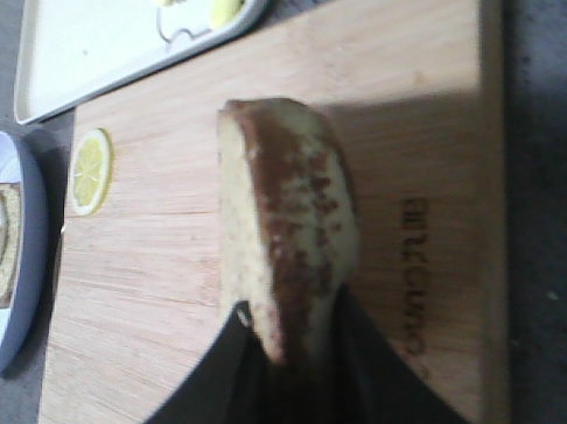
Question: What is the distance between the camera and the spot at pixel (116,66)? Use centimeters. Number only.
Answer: 41.6

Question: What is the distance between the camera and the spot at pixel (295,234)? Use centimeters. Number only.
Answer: 9.2

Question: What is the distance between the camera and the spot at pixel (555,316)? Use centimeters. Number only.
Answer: 17.1

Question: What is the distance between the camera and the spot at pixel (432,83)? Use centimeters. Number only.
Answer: 19.5

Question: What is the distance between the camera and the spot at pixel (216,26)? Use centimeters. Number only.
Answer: 31.0

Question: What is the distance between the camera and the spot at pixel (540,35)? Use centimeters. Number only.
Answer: 18.6

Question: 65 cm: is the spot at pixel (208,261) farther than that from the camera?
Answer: No

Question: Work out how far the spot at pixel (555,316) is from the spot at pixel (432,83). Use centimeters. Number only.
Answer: 8.3

